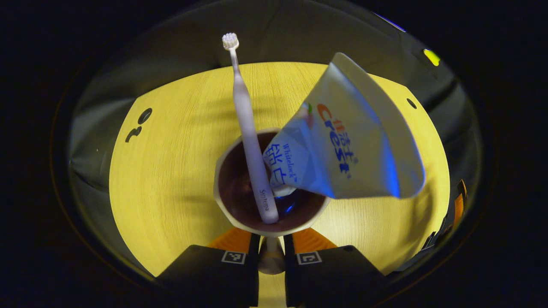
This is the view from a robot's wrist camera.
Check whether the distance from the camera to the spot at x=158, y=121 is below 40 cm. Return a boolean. true
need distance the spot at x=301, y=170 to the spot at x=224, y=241 8.0 cm
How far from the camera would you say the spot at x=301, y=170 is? 6.6 cm
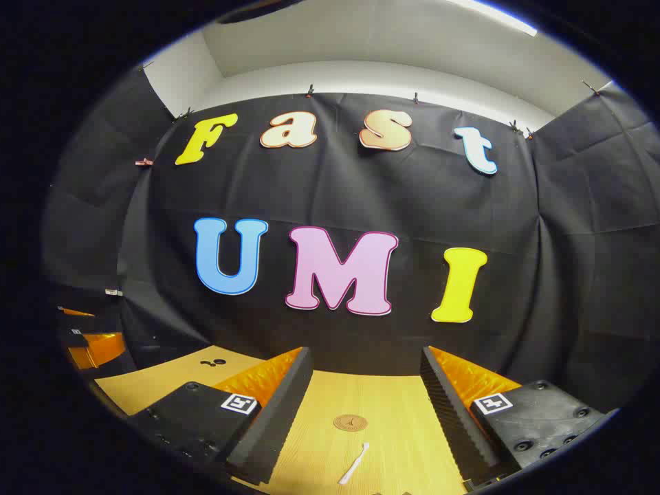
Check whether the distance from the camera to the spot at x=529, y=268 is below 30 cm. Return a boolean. false
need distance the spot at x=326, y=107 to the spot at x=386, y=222 64.7 cm
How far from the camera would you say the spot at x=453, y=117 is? 71.7 cm
